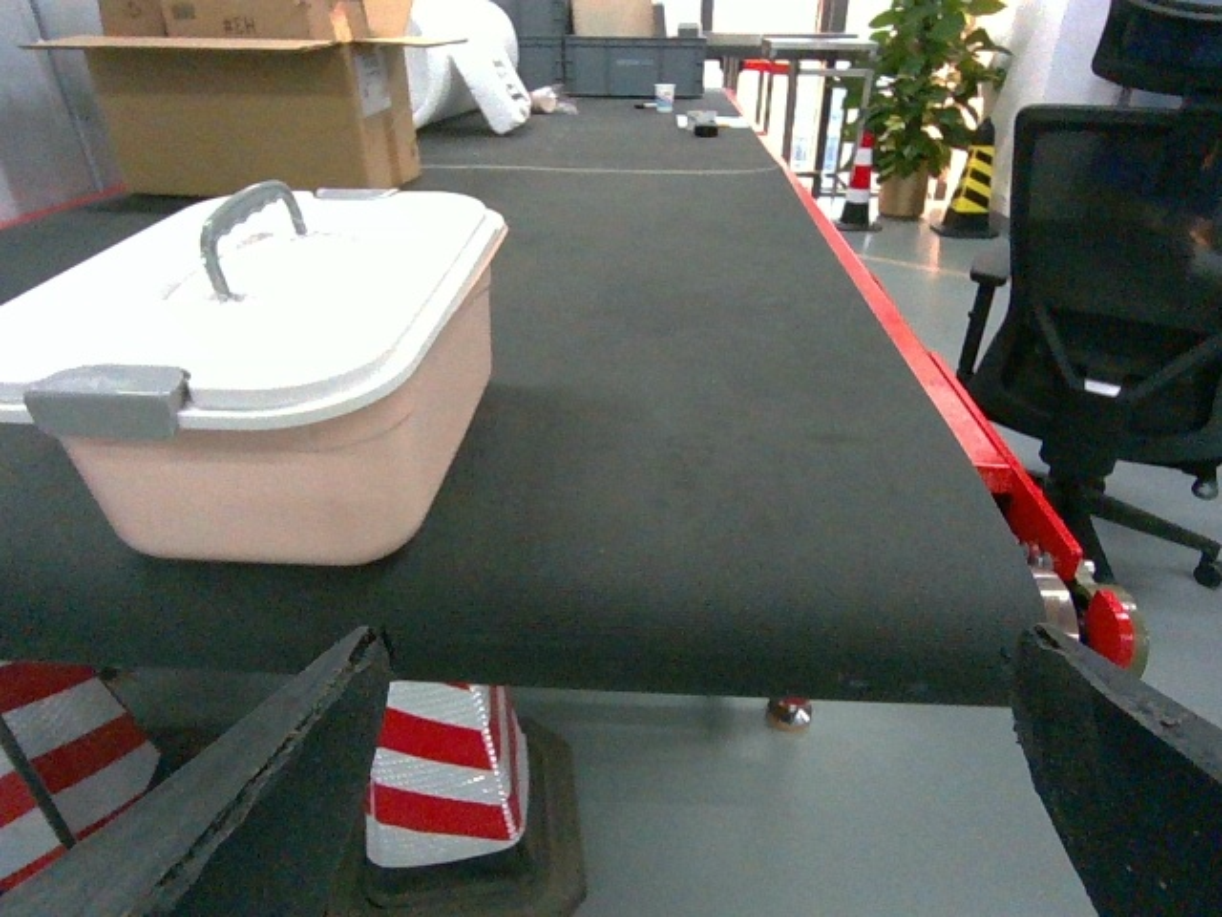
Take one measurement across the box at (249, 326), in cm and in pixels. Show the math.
True size ≈ 22.7 cm
Opposite edges: (236, 561), (257, 185)
Apparent size = sqrt((257 - 236)^2 + (561 - 185)^2) = 377 px
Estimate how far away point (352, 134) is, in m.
1.27
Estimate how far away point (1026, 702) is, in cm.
9.8
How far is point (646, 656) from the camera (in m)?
0.46
